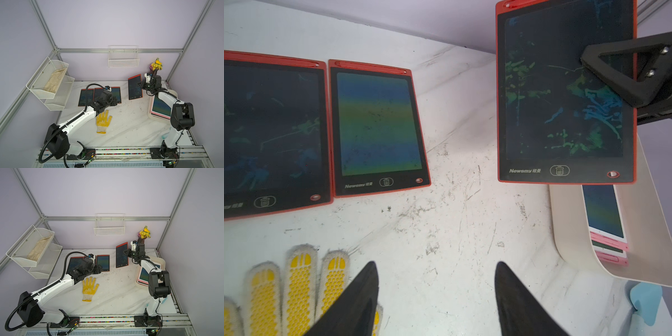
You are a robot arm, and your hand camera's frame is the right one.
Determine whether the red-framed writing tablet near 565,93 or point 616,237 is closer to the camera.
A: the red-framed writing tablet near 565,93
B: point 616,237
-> A
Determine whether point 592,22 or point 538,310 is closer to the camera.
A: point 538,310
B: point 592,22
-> A
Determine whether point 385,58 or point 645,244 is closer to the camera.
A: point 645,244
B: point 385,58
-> B
